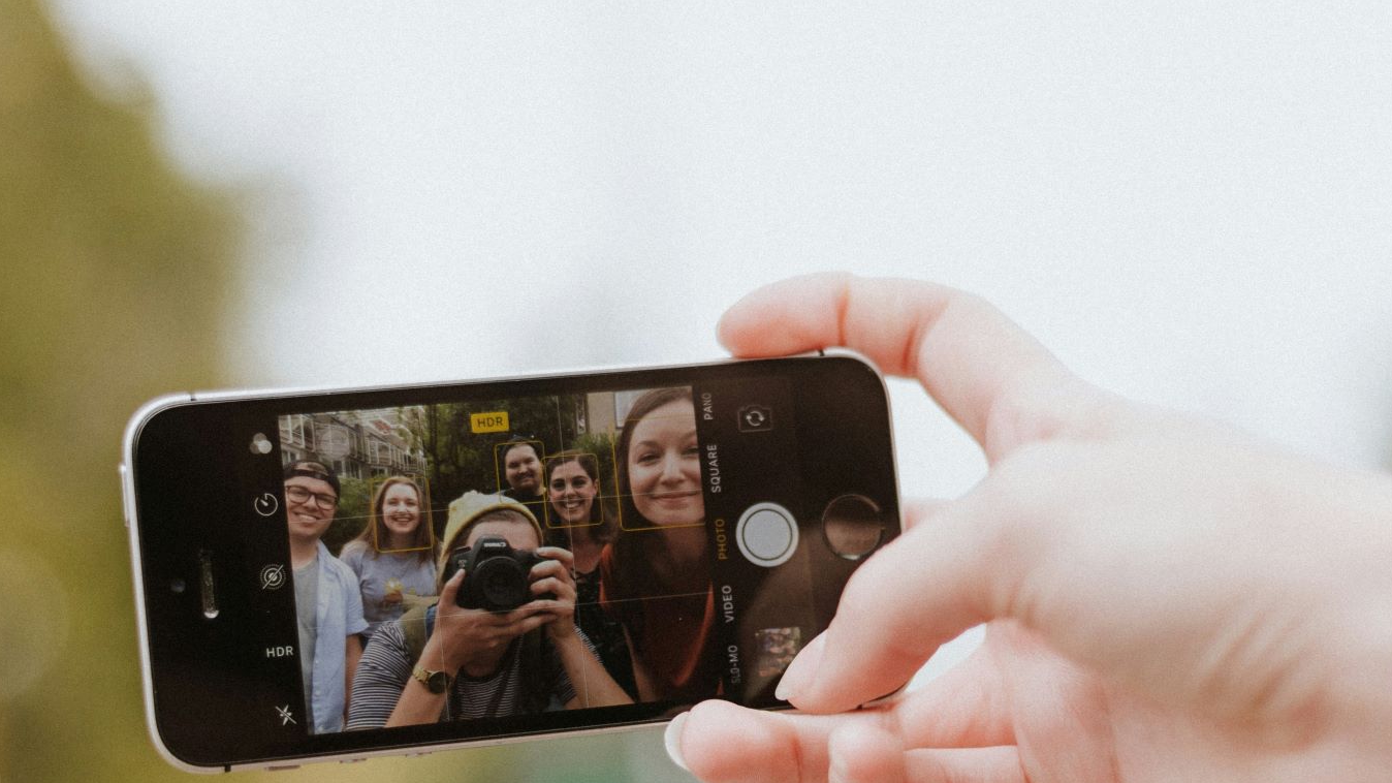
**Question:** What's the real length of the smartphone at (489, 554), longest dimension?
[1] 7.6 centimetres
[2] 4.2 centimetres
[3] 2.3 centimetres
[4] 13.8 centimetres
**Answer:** 4

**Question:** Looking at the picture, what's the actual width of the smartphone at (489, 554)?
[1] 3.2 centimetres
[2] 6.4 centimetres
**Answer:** 2

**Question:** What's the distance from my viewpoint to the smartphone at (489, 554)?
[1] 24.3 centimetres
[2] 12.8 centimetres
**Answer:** 1

